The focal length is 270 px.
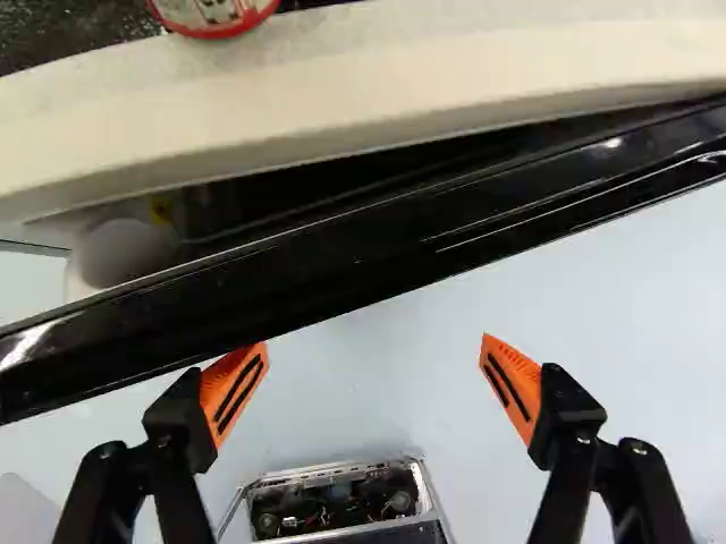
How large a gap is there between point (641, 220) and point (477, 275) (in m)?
0.650

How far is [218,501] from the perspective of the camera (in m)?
0.855

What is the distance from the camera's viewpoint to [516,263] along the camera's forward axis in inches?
36.82

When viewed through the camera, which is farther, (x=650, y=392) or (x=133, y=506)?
(x=650, y=392)

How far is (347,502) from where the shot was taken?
2.580 ft

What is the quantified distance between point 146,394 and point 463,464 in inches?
41.60

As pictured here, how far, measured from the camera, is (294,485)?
0.808m

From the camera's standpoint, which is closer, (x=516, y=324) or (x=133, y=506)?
(x=133, y=506)

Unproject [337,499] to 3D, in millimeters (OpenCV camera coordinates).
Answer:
(-113, 644, 805)

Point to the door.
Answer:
(364, 248)

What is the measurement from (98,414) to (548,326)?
1.518 m

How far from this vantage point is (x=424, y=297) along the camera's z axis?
911mm

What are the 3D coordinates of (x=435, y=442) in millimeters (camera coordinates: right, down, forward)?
(200, 528, 902)

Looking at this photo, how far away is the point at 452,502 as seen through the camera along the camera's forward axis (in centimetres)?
89.8

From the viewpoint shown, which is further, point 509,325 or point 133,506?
point 509,325

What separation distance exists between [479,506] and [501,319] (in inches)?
25.14

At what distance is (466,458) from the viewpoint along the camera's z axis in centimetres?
90.8

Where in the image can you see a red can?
(216, 15)

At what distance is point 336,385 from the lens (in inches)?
34.82
